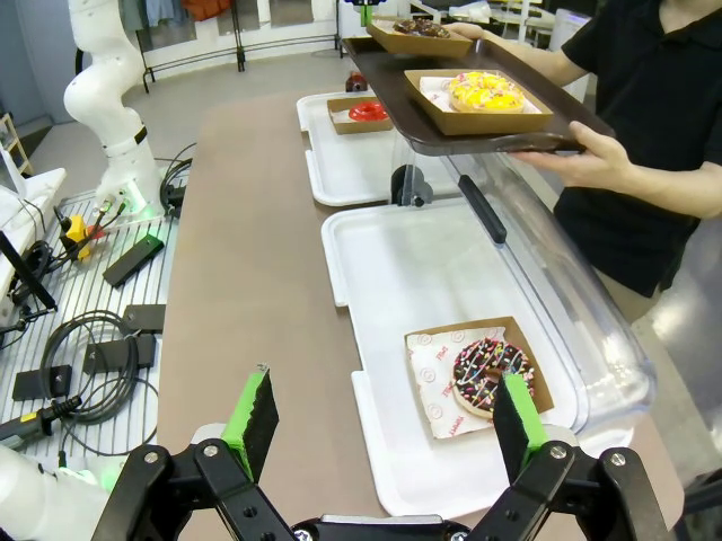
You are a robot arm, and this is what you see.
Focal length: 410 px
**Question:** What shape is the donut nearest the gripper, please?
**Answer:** A ring with a central hole

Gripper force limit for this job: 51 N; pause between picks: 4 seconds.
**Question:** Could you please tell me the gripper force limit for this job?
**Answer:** 51 N

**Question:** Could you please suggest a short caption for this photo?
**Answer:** Robot gripper at a donut serving station

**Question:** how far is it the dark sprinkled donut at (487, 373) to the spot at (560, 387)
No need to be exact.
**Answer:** 103 mm

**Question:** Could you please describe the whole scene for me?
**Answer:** A gripper with green-edged jaws is positioned over a brown work surface, where white trays hold donuts in cardboard boxes. On the right, a person in a dark shirt holds a dark tray carrying more boxed donuts. On the left there are a white robot arm, cables and several small black boxes.

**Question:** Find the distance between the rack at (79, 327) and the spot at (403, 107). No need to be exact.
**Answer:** 718 mm

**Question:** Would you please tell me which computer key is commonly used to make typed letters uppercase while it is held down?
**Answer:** The Shift key

